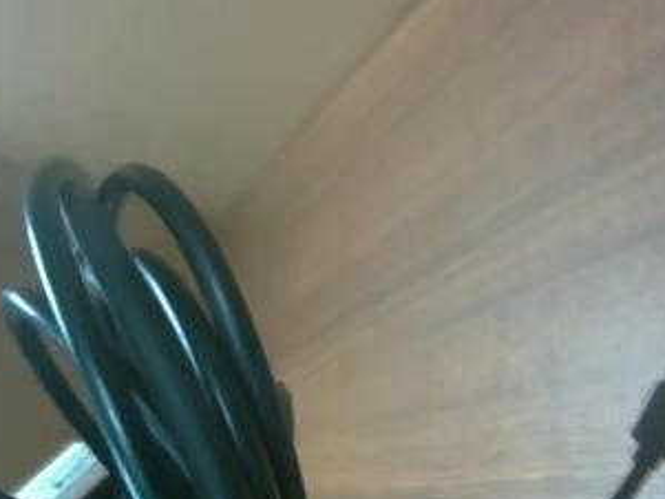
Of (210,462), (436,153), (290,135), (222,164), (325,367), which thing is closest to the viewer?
(210,462)

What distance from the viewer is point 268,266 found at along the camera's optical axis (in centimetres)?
76.9

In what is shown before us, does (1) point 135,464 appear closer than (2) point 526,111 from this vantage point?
Yes

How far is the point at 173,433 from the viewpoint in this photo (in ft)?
0.243

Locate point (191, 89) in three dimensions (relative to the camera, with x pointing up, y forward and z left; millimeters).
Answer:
(164, 738, 146)

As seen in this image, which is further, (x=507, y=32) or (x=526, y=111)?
(x=507, y=32)

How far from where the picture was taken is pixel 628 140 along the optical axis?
1.148 ft

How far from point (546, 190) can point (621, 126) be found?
51mm

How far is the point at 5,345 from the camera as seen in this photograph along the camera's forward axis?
0.863m

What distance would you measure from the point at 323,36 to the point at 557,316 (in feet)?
1.278

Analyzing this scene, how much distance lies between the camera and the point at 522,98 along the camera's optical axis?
1.429 feet

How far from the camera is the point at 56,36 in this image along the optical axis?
673mm

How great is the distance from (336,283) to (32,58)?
1.281 feet

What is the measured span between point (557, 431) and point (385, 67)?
0.380m

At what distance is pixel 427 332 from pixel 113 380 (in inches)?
15.50

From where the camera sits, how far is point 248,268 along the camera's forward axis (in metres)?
0.832

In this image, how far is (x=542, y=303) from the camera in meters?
0.372

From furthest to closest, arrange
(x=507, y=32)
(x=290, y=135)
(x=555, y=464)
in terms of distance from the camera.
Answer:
(x=290, y=135)
(x=507, y=32)
(x=555, y=464)

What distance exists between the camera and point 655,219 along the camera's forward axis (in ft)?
1.062

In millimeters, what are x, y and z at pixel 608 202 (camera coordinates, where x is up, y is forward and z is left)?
(22, 351, -130)

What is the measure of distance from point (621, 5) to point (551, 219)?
0.368 feet

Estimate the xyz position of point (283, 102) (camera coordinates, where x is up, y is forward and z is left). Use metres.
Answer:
(0.151, 0.750, 0.052)

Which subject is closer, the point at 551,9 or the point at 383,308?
the point at 551,9
